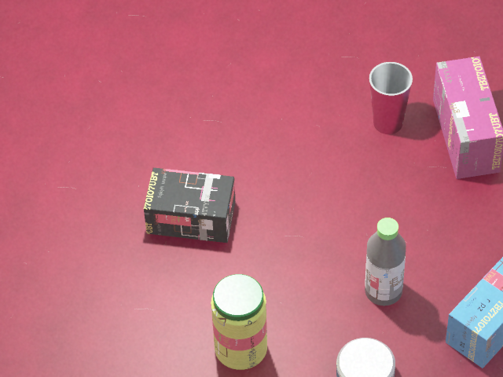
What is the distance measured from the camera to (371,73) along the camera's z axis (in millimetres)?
2896

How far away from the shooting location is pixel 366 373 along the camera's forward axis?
8.767 ft

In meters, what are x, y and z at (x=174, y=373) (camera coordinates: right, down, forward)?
(-0.113, 0.270, 2.720)

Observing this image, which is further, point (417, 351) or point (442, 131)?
point (442, 131)

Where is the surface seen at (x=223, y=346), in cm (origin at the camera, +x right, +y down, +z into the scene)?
(-4.0, 22.8, 267.6)

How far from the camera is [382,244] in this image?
2.67 m

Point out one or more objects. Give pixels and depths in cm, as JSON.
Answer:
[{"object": "bottle", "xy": [385, 264], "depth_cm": 268.8}, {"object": "cup", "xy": [390, 96], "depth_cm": 287.2}]

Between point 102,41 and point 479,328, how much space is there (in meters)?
0.84

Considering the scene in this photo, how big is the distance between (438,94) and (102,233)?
1.887 ft

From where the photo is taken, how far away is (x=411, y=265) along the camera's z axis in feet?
9.25

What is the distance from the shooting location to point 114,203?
9.513ft

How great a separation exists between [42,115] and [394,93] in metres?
0.57

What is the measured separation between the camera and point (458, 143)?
285.0 cm

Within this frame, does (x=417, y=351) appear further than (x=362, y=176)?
No

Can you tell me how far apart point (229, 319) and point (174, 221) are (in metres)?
0.27

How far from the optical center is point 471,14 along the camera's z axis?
3110 mm

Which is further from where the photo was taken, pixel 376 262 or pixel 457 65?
pixel 457 65

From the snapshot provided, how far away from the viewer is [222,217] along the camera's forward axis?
2.80m
